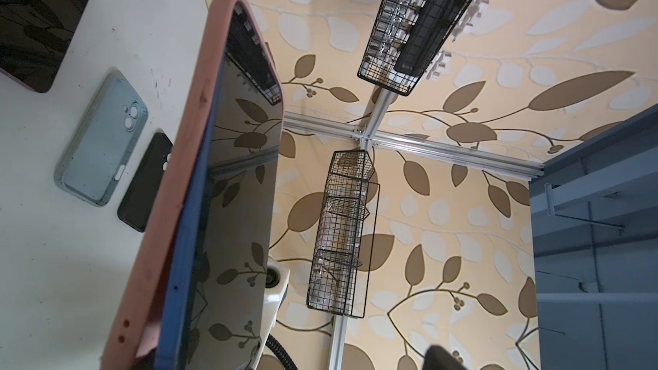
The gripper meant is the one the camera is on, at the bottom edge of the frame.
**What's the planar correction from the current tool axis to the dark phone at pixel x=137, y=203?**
It's 9.9 inches left and 3.4 inches down in the gripper's frame.

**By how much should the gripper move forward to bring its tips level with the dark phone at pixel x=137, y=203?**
It's 12.4 inches.

